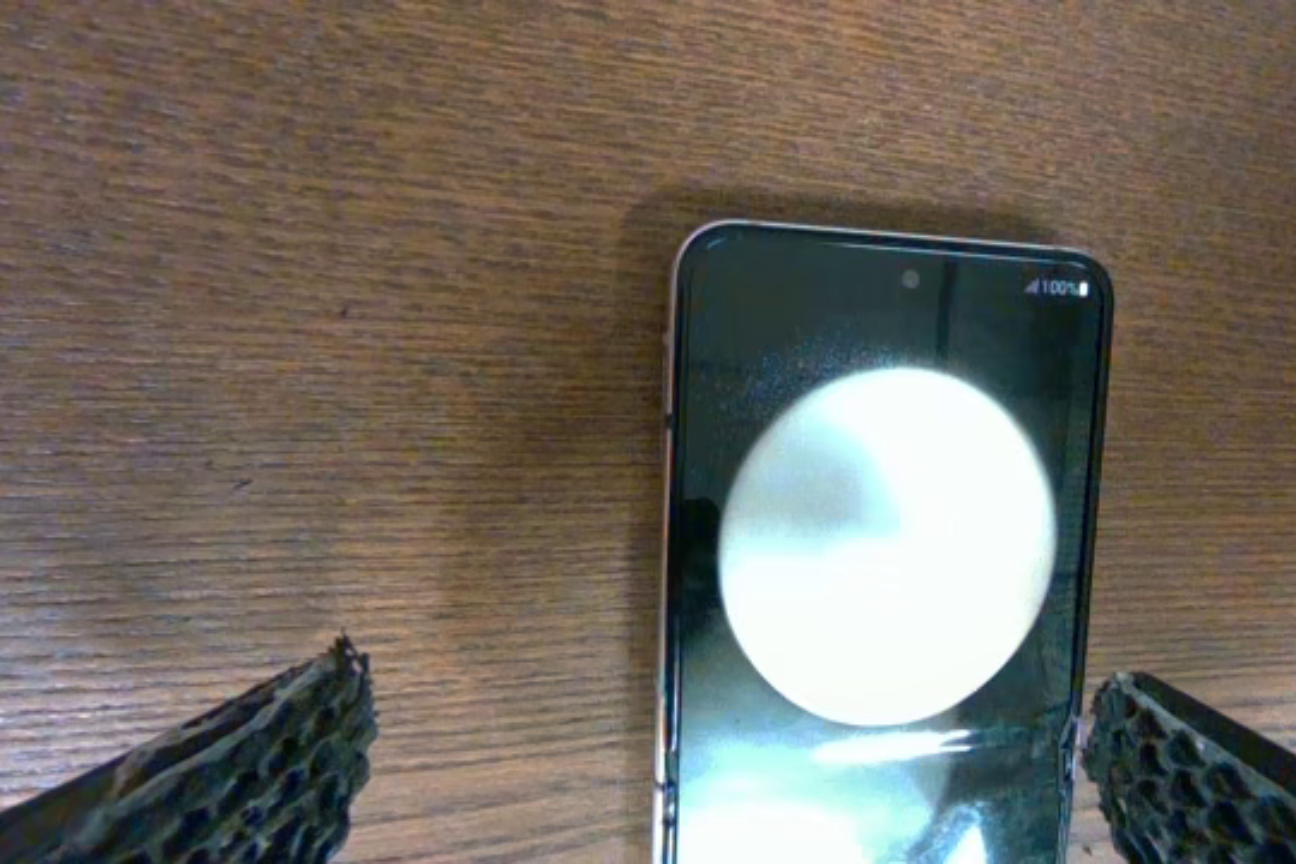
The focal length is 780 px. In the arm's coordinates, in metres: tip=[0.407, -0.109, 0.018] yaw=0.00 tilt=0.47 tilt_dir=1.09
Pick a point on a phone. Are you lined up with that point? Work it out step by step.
Phone: at (886, 375)
Spot straight below the gripper: (706, 651)
Offset right in the image: about 0.027 m
Offset up in the image: about 0.042 m
Image right, in the arm's axes = (cos(yaw), sin(yaw)) = (cos(0.00), sin(0.00)) = (1.000, 0.000)
Image up, in the arm's axes = (-sin(yaw), cos(yaw)) = (0.000, 1.000)
Move = offset right * image right + offset up * image up = 0.027 * (1.000, 0.000) + 0.042 * (0.000, 1.000) = (0.027, 0.042) m
Goal = tip + move = (0.407, -0.109) + (0.027, 0.042) = (0.434, -0.067) m
Length of the move = sqrt(0.027^2 + 0.042^2) = 0.050 m
Lined up (within 0.02 m)? 0.050 >= 0.02, so no
